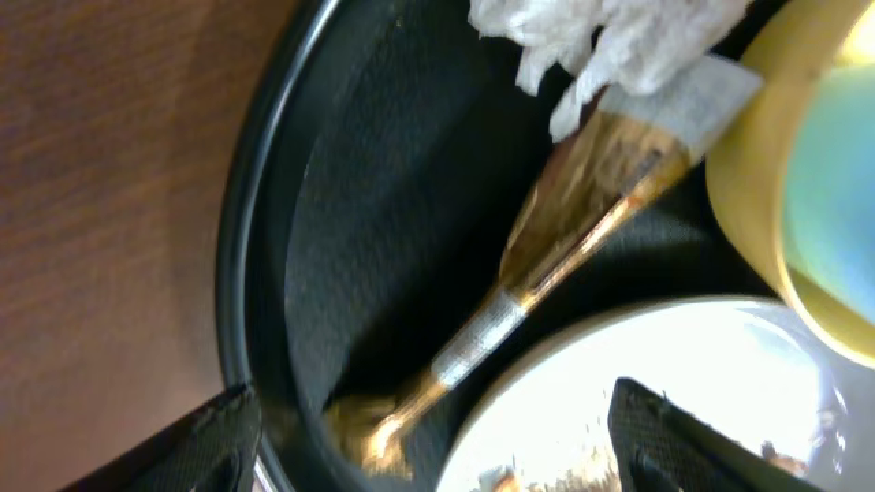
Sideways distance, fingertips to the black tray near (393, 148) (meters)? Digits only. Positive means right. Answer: -0.013
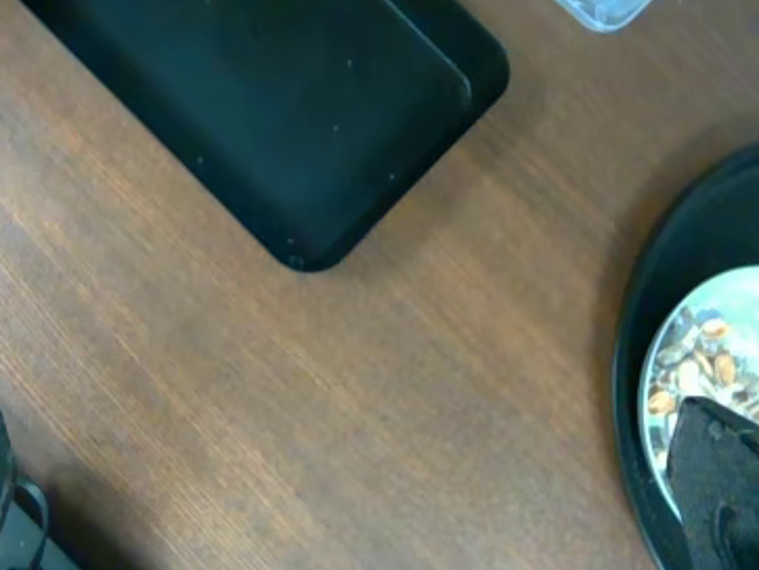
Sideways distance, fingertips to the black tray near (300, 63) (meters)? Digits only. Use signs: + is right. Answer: -0.029
